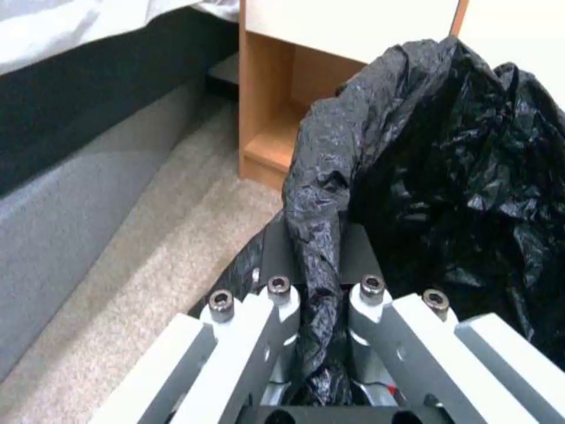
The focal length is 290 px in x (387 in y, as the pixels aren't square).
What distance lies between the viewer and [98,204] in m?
0.50

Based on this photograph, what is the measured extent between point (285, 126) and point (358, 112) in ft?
2.20

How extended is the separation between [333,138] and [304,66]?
78.3cm

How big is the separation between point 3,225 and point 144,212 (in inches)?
11.25

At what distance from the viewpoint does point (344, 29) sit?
0.50m

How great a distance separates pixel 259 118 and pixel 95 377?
20.91 inches

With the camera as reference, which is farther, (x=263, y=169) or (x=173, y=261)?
(x=263, y=169)

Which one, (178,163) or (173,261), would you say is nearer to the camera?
(173,261)

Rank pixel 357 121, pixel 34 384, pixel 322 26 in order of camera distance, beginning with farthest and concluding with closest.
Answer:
1. pixel 322 26
2. pixel 34 384
3. pixel 357 121

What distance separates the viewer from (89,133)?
0.42m

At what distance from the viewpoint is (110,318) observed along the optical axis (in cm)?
46.6

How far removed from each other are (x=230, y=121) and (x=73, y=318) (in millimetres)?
614

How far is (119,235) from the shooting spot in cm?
57.4

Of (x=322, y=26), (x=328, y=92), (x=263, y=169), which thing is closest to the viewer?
(x=322, y=26)

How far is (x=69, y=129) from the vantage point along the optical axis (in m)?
0.39

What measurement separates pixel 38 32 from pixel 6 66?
3.9cm

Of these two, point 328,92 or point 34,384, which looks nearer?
point 34,384

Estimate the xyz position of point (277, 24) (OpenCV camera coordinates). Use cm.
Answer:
(-1.3, -27.3, 54.5)

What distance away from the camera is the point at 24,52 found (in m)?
0.28

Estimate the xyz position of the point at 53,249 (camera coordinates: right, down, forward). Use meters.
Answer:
(-0.343, 0.039, 0.423)

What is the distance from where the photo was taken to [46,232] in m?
0.40

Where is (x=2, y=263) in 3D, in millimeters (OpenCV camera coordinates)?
(-348, 45, 351)

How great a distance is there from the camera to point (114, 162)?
529 millimetres
